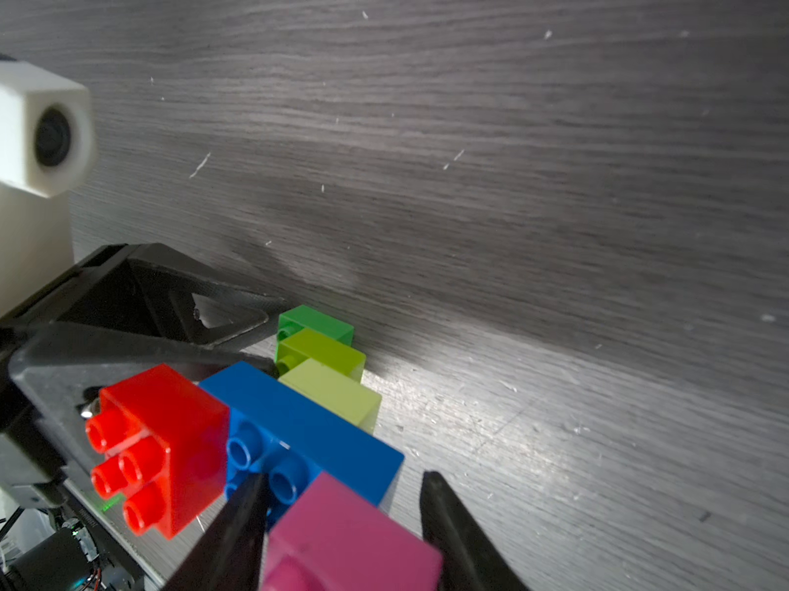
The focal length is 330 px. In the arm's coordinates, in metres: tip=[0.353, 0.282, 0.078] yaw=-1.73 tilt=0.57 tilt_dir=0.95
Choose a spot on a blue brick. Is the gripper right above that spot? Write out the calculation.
Blue brick: at (297, 440)
Spot straight below the gripper: (427, 389)
Error right in the image ≈ -0.012 m
Error up in the image ≈ 0.016 m, ignoring height (the point only appears below the landing spot because of the viewpoint)
Image right, in the arm's axes = (cos(yaw), sin(yaw)) = (cos(-1.73), sin(-1.73)) = (-0.159, -0.987)
Image up, in the arm's axes = (-sin(yaw), cos(yaw)) = (0.987, -0.159)
Move = error right · image right + error up · image up = -0.012 · (-0.159, -0.987) + 0.016 · (0.987, -0.159) = (0.018, 0.009) m
Goal = tip + move = (0.353, 0.282) + (0.018, 0.009) = (0.371, 0.291) m
Length of the move = √(0.018² + 0.009²) = 0.02012 m
Lined up (within 0.02 m)? 0.02012 ≥ 0.02, so no
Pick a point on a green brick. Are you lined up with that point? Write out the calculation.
Green brick: at (343, 397)
Spot straight below the gripper: (427, 389)
Error right in the image ≈ -0.015 m
Error up in the image ≈ 0.015 m, ignoring height (the point only appears below the landing spot because of the viewpoint)
Image right, in the arm's axes = (cos(yaw), sin(yaw)) = (cos(-1.73), sin(-1.73)) = (-0.159, -0.987)
Image up, in the arm's axes = (-sin(yaw), cos(yaw)) = (0.987, -0.159)
Move = error right · image right + error up · image up = -0.015 · (-0.159, -0.987) + 0.015 · (0.987, -0.159) = (0.017, 0.012) m
Goal = tip + move = (0.353, 0.282) + (0.017, 0.012) = (0.370, 0.294) m
Length of the move = √(0.017² + 0.012²) = 0.021 m
Lined up (within 0.02 m)? 0.021 ≥ 0.02, so no
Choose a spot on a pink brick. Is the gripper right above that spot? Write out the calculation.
Pink brick: at (340, 546)
Spot straight below the gripper: (427, 389)
Error right in the image ≈ 0.011 m, ignoring height (the point only appears left of the landing spot because of the viewpoint)
Error up in the image ≈ 0.009 m, ignoring height (the point only appears below the landing spot because of the viewpoint)
Image right, in the arm's axes = (cos(yaw), sin(yaw)) = (cos(-1.73), sin(-1.73)) = (-0.159, -0.987)
Image up, in the arm's axes = (-sin(yaw), cos(yaw)) = (0.987, -0.159)
Move = error right · image right + error up · image up = 0.011 · (-0.159, -0.987) + 0.009 · (0.987, -0.159) = (0.007, -0.012) m
Goal = tip + move = (0.353, 0.282) + (0.007, -0.012) = (0.360, 0.270) m
Length of the move = √(0.007² + (-0.012)²) = 0.014 m
Lined up (within 0.02 m)? 0.014 < 0.02, so yes
